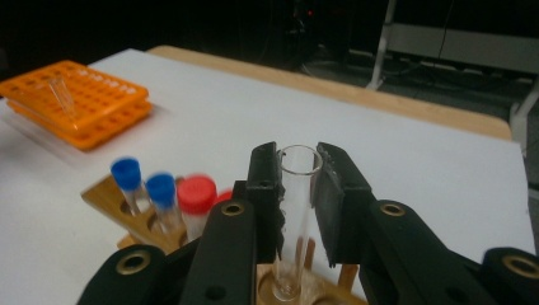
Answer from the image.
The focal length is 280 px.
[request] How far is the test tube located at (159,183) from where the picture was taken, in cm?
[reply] 16.2 centimeters.
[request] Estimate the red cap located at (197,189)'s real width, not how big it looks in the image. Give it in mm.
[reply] 19 millimeters.
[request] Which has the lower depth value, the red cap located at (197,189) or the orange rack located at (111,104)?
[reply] The red cap.
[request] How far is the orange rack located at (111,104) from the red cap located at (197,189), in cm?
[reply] 32.1 centimeters.
